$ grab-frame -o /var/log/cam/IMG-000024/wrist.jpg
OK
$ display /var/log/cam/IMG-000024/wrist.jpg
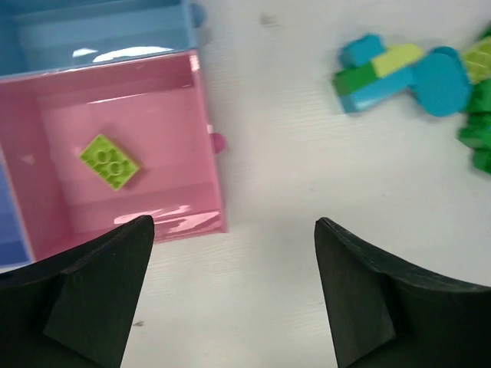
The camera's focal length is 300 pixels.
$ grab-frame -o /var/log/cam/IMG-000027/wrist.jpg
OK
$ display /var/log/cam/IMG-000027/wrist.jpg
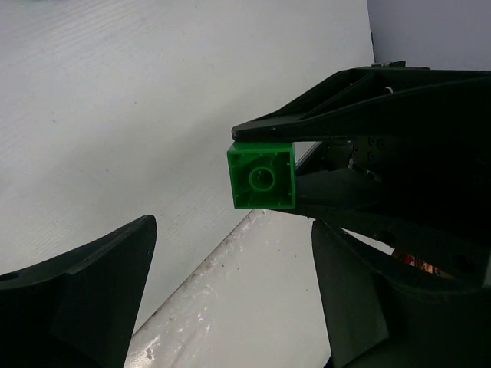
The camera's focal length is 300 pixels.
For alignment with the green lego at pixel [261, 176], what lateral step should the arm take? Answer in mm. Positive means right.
+15
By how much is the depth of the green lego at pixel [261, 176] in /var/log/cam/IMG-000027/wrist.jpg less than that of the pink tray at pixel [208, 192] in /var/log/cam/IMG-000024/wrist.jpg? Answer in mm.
164
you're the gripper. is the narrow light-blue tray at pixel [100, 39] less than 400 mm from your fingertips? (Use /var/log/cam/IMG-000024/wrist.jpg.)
Yes.
